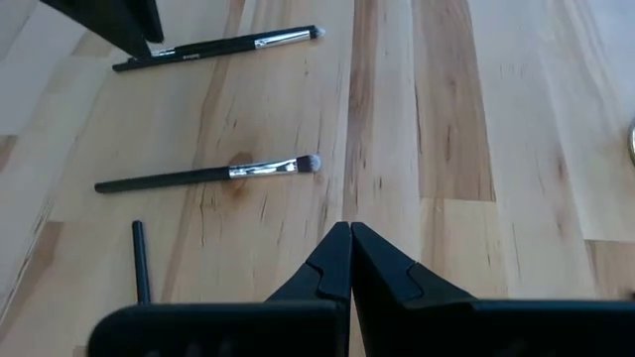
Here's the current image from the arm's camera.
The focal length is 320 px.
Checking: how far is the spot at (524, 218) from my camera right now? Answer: 17.9 cm
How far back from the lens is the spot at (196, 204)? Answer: 19.1 cm
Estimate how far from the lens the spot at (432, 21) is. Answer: 24.0 cm
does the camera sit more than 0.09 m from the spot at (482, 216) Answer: yes
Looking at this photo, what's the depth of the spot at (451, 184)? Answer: 18.9 cm
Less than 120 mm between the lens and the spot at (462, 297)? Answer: yes
